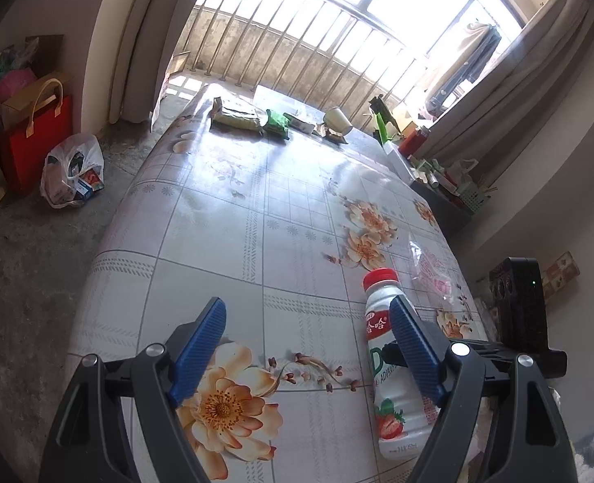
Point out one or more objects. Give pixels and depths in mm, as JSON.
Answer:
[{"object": "cup", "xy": [338, 120], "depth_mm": 733}]

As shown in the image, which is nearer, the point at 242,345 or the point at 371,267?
the point at 242,345

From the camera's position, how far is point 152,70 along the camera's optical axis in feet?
2.53

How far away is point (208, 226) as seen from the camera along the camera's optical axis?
241 mm

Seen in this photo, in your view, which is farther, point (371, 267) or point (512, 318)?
point (371, 267)

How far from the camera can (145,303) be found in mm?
163

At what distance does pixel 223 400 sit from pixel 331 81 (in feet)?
7.45

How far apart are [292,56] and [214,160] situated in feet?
6.42

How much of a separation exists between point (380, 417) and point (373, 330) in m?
0.09

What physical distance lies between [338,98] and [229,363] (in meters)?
2.27

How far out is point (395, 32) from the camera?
1472 mm

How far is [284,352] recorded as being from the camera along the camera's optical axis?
0.20 m

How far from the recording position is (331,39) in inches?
60.25

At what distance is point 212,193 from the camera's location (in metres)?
0.27

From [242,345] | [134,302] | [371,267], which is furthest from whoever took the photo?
[371,267]

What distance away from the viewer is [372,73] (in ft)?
5.68

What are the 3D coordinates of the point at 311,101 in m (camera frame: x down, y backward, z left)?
(-1.240, -1.988, -0.119)

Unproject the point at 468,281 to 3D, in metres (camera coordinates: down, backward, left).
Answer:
(0.287, -1.448, -1.195)
